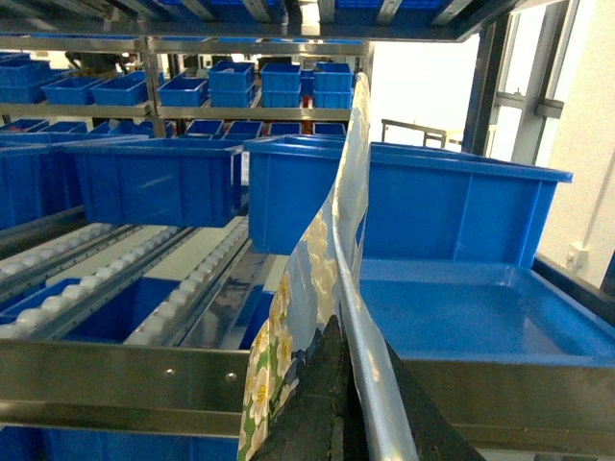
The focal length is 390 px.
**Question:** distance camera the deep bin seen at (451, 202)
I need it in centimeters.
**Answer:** 52.7

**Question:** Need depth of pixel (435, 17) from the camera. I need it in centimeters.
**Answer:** 93.7

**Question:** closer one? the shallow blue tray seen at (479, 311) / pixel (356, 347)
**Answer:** pixel (356, 347)

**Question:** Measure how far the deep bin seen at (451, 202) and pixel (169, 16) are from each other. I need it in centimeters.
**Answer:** 90.2

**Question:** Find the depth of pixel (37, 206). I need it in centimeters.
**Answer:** 73.3

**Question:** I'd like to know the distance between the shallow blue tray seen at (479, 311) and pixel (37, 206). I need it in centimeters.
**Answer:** 79.8

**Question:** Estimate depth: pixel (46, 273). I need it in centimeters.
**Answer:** 57.1

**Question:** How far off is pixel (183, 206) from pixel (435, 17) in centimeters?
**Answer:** 75.5

